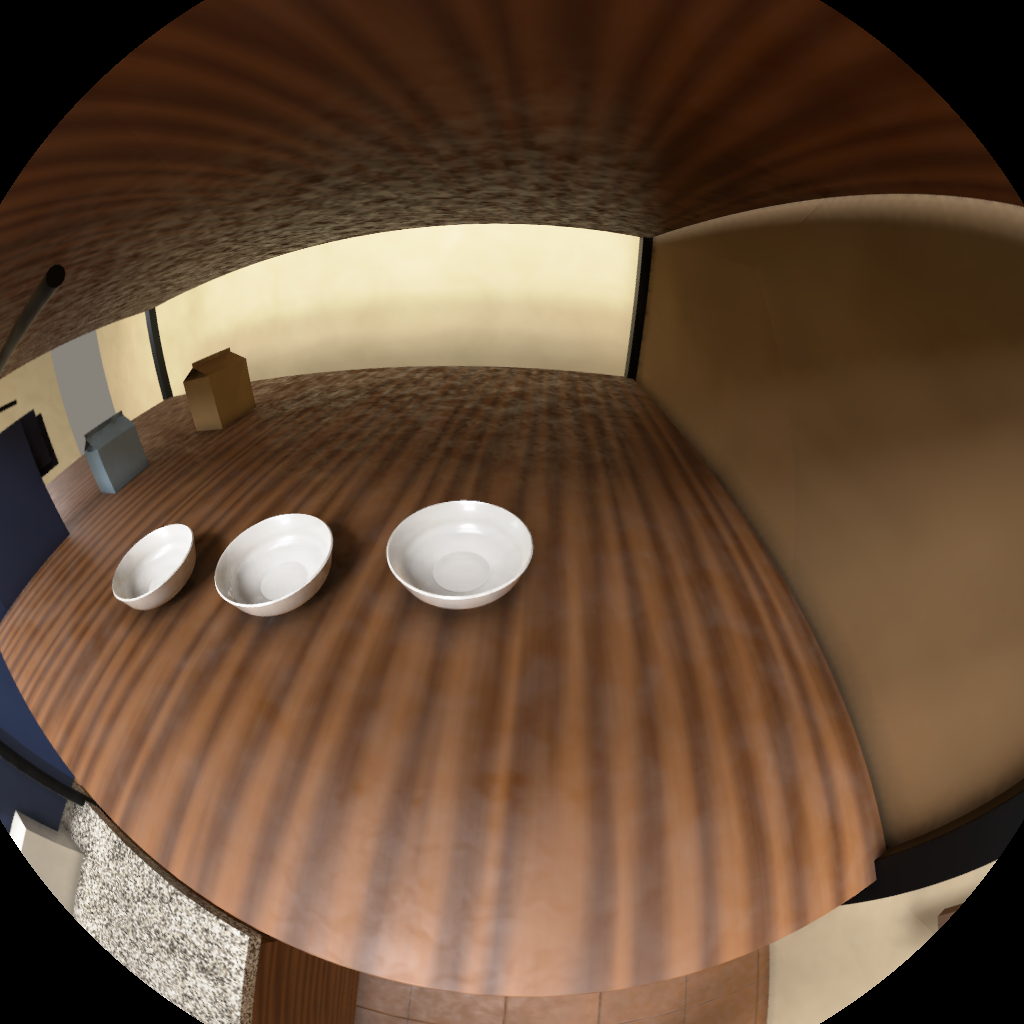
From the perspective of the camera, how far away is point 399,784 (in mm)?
219

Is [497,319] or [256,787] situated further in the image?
[497,319]

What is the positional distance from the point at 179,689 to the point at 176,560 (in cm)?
23.4

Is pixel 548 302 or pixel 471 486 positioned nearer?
pixel 471 486

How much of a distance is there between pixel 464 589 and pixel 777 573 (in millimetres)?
438

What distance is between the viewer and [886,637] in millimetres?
213

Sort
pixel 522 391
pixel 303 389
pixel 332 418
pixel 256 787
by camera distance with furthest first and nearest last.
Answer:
pixel 303 389, pixel 522 391, pixel 332 418, pixel 256 787

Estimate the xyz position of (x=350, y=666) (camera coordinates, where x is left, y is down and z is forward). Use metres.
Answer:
(0.157, 0.150, 0.304)

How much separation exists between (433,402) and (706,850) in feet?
3.26

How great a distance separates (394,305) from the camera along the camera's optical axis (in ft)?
5.13

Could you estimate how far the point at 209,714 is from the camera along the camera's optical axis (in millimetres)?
227

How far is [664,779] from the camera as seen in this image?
0.728 feet

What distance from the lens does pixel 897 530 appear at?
219 mm

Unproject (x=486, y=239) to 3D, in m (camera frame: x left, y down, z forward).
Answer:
(0.121, -1.288, 1.362)

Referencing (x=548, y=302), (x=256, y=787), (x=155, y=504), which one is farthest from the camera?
(x=548, y=302)

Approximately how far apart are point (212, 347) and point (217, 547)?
7.470ft

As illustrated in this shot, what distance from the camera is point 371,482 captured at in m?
0.57

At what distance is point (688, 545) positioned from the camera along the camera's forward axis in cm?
46.8

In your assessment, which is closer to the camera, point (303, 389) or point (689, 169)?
point (689, 169)

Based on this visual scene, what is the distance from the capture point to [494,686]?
0.30m

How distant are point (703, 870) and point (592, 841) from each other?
99 mm

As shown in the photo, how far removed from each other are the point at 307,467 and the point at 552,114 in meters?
0.69

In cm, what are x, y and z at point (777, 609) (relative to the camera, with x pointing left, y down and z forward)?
(-34.3, 12.6, 36.5)
